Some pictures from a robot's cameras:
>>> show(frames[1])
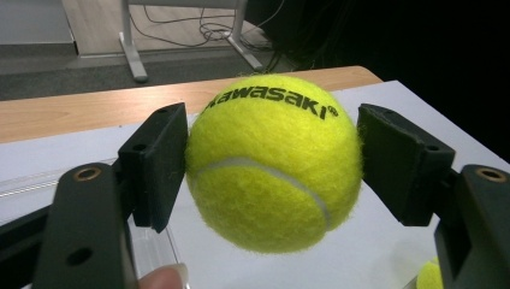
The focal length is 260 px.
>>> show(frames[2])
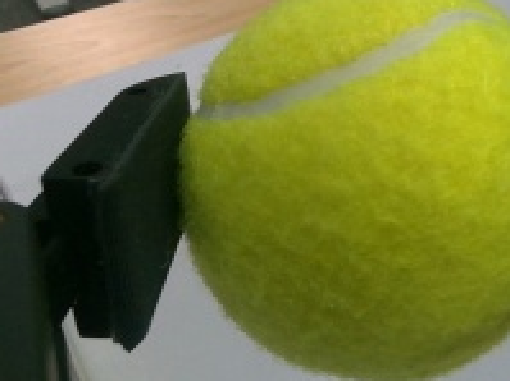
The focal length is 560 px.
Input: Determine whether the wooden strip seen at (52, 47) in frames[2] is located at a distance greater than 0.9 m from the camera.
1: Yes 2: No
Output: 2
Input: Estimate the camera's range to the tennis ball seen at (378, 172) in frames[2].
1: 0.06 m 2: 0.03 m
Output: 1
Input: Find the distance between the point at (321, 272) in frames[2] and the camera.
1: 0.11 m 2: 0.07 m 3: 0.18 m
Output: 2
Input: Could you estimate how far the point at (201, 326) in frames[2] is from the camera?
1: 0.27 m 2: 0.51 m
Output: 1
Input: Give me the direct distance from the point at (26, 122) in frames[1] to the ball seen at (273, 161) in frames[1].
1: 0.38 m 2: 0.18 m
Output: 1
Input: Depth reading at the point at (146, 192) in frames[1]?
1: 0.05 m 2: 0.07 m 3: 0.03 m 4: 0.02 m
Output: 2
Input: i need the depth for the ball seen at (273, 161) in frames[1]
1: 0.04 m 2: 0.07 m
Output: 2
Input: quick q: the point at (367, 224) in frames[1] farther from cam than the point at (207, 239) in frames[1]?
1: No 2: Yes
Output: 2
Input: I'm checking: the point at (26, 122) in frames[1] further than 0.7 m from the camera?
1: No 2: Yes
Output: 1
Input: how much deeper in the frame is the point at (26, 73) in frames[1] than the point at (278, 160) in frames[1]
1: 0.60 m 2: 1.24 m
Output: 2
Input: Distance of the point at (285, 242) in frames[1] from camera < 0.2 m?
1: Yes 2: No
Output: 1
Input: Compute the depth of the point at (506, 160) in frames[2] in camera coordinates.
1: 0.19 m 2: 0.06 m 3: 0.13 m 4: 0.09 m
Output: 2
